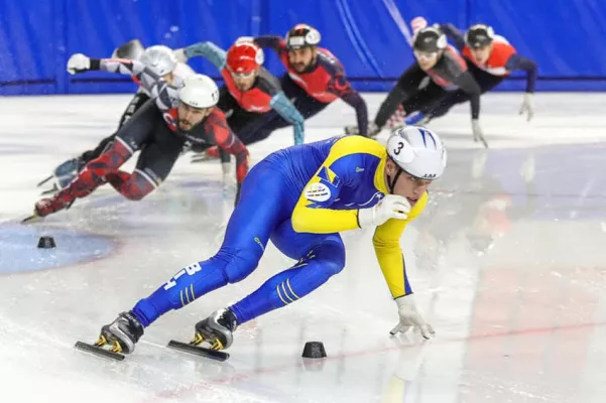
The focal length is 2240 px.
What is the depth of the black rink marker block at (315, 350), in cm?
787.1
